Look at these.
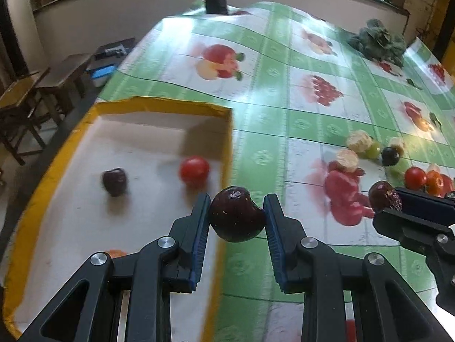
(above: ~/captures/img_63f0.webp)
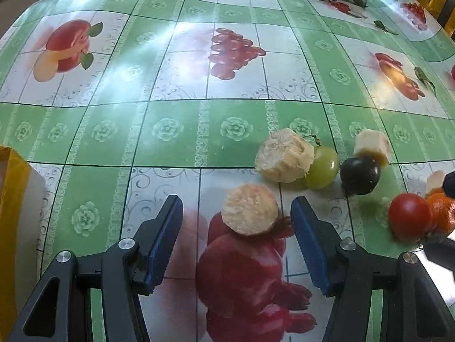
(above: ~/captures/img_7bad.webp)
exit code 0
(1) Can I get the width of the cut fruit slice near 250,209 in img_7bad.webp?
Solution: Width-wise, the cut fruit slice near 250,209 in img_7bad.webp comes in at 3.0 cm.
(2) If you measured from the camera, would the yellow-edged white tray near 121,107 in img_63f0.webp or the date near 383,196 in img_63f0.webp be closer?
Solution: Depth-wise, of the yellow-edged white tray near 121,107 in img_63f0.webp and the date near 383,196 in img_63f0.webp, the nearer is the date.
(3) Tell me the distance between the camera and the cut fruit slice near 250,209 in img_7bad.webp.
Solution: The estimated depth of the cut fruit slice near 250,209 in img_7bad.webp from the camera is 11.6 cm.
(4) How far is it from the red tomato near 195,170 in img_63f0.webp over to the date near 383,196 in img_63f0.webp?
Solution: A string stretched from the red tomato near 195,170 in img_63f0.webp to the date near 383,196 in img_63f0.webp would measure 16.5 cm.
